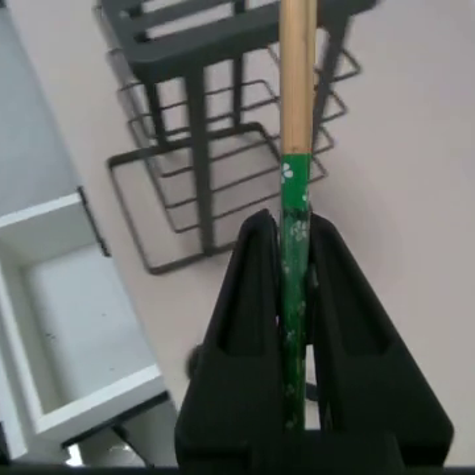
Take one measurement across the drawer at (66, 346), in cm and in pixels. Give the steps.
True size ≈ 33.8 cm
Edge pixels: (27, 208), (89, 428)
Size in the image = √((89 - 27)² + (428 - 208)²) = 229 px
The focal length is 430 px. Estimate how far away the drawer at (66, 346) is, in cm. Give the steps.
Depth = focal length · true size / size in the image = 430 · 33.8 / 229 = 63.5 cm
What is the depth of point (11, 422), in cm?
49.2
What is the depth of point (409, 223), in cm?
36.9
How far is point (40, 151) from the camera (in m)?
1.160
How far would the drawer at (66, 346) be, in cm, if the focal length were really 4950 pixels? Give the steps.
Depth = focal length · true size / size in the image = 4950 · 33.8 / 229 = 730.6 cm
